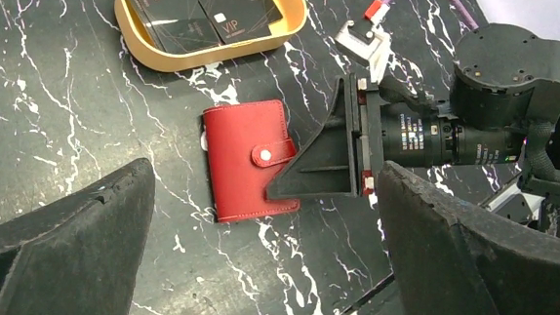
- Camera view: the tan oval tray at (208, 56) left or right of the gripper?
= left
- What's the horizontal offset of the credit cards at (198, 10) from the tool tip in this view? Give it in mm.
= left: 69
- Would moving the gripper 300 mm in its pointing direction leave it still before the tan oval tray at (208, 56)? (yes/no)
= no
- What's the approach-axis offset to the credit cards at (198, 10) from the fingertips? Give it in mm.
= 261
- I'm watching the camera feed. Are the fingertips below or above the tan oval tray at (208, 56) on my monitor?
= below
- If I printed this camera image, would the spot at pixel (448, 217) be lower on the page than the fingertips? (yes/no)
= yes
